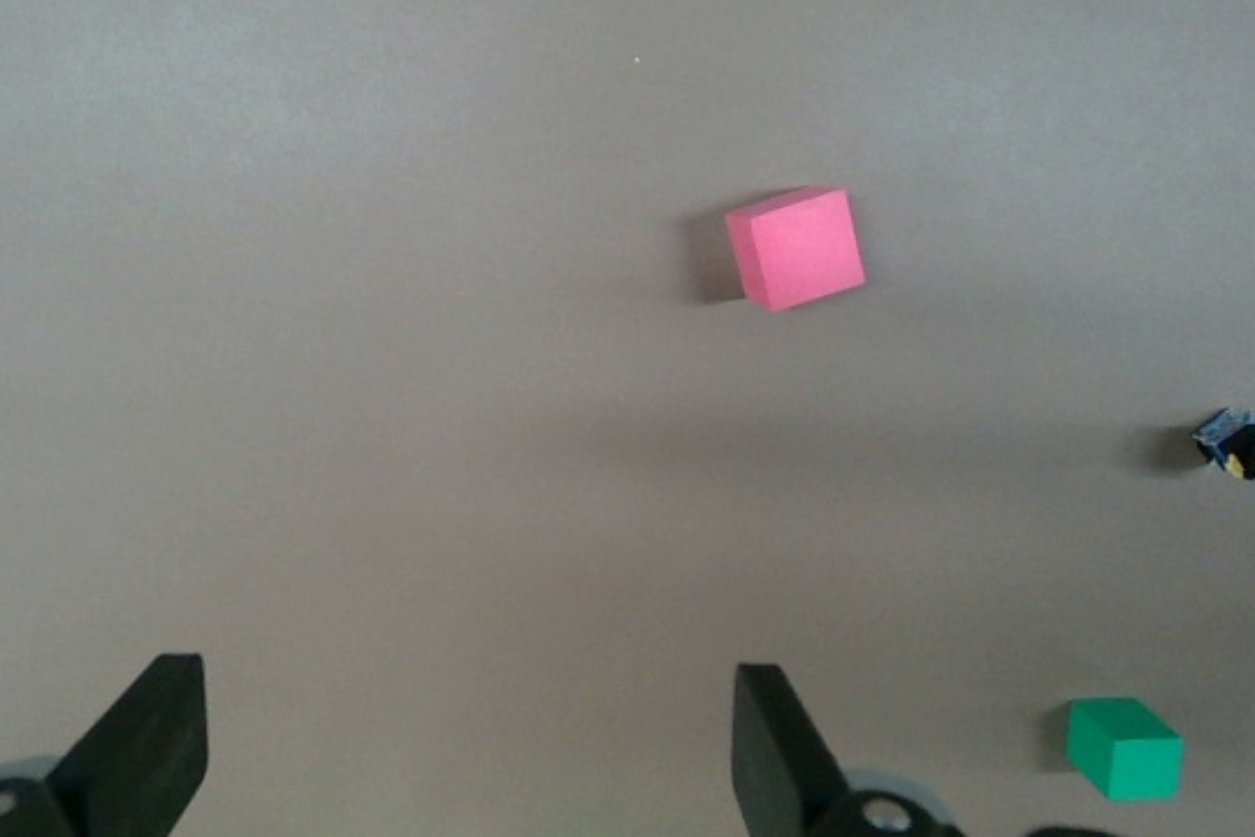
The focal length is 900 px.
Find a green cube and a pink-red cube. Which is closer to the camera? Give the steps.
Green cube: at (1126, 747), depth ≈ 62.9 cm
Pink-red cube: at (794, 242), depth ≈ 53.7 cm
Compare the depths: 53.7 < 62.9
Closer: pink-red cube
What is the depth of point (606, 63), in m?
0.57
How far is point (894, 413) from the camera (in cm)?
62.5
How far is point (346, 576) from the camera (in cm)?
64.3
